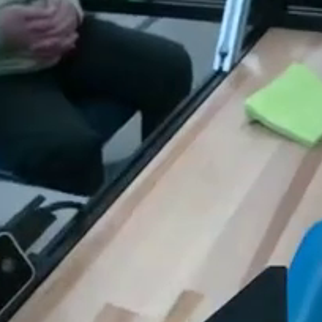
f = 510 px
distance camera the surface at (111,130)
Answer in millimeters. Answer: Estimated at 1325 millimeters.
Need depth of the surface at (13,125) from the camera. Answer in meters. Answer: 1.119 meters from the camera.
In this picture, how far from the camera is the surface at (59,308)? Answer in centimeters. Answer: I'd estimate 35.5 centimeters.
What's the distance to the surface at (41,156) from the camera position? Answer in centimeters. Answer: It's 110.8 centimeters away.
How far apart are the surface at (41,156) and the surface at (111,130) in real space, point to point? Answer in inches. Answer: I get 10.0 inches.
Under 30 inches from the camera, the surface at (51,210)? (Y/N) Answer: Y
